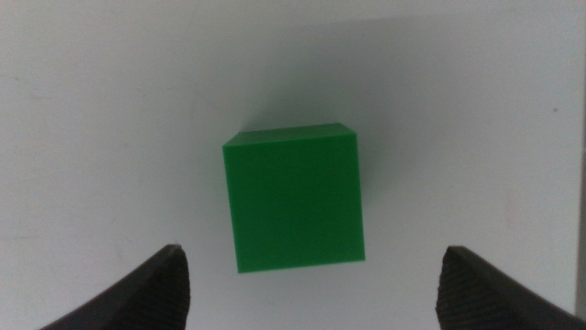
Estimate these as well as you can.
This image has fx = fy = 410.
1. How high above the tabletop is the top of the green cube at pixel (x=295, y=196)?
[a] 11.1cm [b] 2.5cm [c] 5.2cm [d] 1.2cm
c
